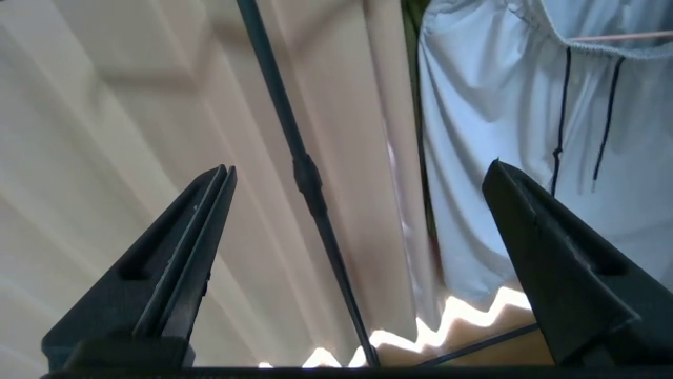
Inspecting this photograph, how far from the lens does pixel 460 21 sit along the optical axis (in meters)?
0.536

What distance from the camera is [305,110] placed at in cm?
64.7

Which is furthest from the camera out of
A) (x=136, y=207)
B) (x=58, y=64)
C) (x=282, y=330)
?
(x=282, y=330)

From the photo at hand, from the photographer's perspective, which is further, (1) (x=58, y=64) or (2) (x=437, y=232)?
(2) (x=437, y=232)

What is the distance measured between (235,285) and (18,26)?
2.147ft

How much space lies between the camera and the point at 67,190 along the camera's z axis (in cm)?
64.2

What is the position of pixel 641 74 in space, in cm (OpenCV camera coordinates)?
(43.2, -16.0, 46.6)

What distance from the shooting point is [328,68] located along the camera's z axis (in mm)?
606

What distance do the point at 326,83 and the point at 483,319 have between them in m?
0.878

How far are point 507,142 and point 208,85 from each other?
0.551 metres

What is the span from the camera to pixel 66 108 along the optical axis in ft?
1.849

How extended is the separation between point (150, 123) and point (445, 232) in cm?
65.0

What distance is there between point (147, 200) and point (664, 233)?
946mm

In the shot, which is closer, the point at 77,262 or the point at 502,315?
the point at 77,262

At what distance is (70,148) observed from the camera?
601 millimetres

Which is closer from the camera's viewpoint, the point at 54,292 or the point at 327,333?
the point at 54,292

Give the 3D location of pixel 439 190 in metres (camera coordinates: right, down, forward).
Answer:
(0.227, 0.002, 0.724)

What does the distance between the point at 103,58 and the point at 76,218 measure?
34.1 cm

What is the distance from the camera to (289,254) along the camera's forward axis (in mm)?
851

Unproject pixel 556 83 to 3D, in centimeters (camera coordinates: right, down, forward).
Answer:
(36.1, -16.9, 53.9)

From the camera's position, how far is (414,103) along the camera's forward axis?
658 millimetres

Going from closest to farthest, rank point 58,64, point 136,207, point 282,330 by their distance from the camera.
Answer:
point 58,64
point 136,207
point 282,330

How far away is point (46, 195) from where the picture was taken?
63.8 centimetres
